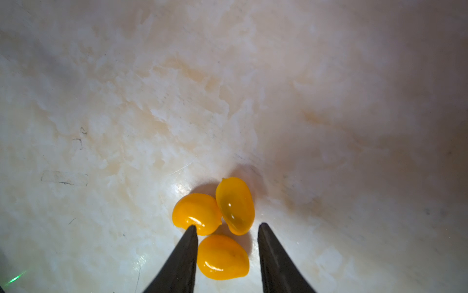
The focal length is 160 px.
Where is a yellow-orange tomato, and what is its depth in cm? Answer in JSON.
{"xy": [221, 258], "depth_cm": 11.2}
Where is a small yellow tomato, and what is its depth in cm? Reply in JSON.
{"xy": [234, 200], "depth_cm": 11.0}
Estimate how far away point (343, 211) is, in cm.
11.1
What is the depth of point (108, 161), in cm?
15.9
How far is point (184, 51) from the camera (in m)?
0.136
